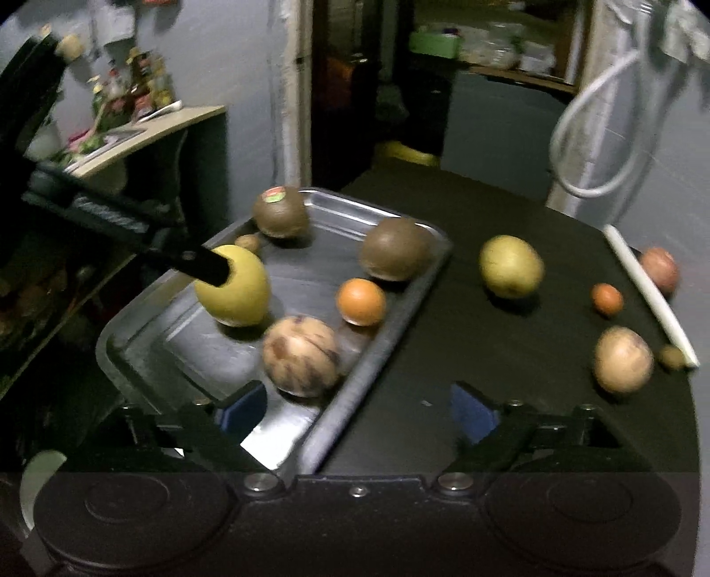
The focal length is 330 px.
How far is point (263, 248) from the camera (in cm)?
32.0
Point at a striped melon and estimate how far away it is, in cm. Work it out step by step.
Location: (301, 361)
Edge pixels: (300, 314), (300, 397)
Span in pixels = 397 - 314 = 83 px
Actual span: about 5.0 cm
Depth = focal length * actual span / span in pixels = 330 * 5.0 / 83 = 19.9 cm
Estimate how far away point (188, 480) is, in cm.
5.1
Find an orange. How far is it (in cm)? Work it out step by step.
Location: (360, 302)
Edge pixels: (335, 298), (386, 307)
Span in pixels = sqrt((386 - 335)^2 + (307 - 298)^2) = 52 px
Actual span: about 3.8 cm
Depth = focal length * actual span / span in pixels = 330 * 3.8 / 52 = 24.1 cm
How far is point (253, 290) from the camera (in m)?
0.225
